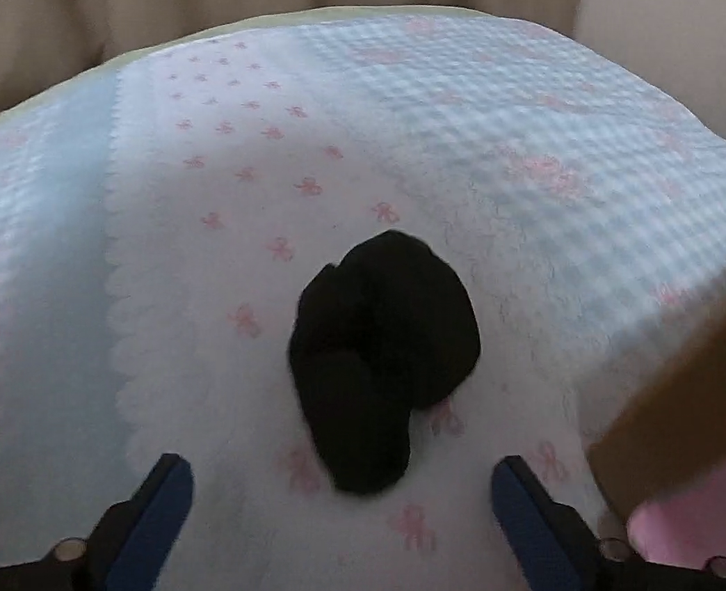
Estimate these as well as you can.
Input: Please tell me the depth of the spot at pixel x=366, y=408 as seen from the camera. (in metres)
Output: 0.103 metres
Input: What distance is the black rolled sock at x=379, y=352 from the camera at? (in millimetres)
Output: 112 millimetres
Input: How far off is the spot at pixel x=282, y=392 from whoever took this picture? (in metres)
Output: 0.132 metres
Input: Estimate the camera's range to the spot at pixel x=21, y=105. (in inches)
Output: 14.1 inches
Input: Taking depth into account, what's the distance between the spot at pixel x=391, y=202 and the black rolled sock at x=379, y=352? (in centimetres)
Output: 9.8 centimetres
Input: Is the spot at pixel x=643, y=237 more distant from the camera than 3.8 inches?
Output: Yes
